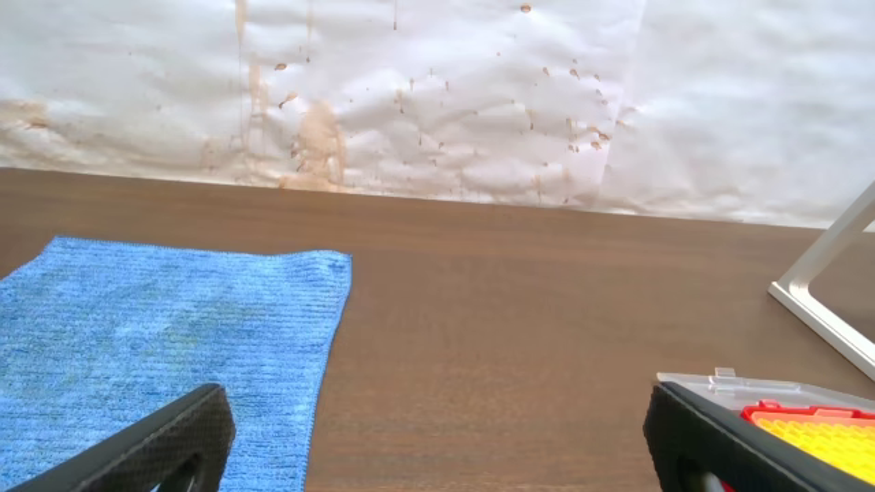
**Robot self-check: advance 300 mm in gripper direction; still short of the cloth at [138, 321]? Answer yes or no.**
No.

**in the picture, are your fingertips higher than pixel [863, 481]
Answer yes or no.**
Yes.

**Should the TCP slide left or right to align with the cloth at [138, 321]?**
Left.

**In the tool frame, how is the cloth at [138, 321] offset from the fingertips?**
Left by 240 mm, down by 132 mm, forward by 196 mm.

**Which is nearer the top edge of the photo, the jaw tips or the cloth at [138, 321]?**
The cloth at [138, 321].

